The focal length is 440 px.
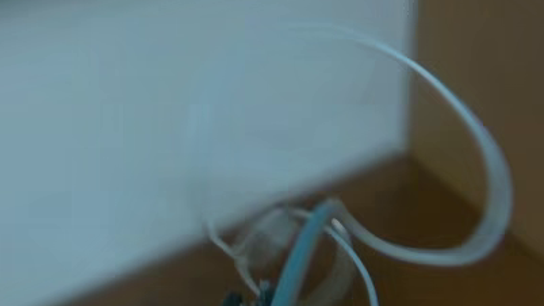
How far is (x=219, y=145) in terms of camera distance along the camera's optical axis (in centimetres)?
57.5

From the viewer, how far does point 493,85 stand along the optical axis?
0.541 metres

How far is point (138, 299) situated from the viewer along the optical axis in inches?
22.35

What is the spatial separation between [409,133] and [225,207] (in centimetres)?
31.7

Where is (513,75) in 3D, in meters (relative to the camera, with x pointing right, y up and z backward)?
(0.268, 0.086, -0.512)

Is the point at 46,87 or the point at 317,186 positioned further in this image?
the point at 317,186

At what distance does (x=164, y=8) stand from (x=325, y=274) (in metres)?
0.379

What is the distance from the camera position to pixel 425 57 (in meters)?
0.625

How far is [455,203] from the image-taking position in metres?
0.656

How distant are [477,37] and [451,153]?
0.583ft

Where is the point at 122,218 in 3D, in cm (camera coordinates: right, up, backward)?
(-19.5, -8.6, -55.6)

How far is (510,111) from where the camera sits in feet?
1.741

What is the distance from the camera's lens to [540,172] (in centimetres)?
52.5

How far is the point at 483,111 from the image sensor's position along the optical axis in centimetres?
56.7

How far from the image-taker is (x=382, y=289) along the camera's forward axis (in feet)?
1.815

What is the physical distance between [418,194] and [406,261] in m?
0.131

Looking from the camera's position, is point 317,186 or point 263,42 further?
point 317,186

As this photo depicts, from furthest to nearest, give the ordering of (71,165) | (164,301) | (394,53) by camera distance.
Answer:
(394,53) > (164,301) > (71,165)

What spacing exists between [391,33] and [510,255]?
13.04 inches

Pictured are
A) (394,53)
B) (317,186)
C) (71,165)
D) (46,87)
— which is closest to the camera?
(46,87)

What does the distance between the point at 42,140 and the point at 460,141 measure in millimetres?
532

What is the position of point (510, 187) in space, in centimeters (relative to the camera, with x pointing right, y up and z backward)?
(30.1, -4.4, -57.5)

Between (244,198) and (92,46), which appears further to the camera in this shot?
(244,198)
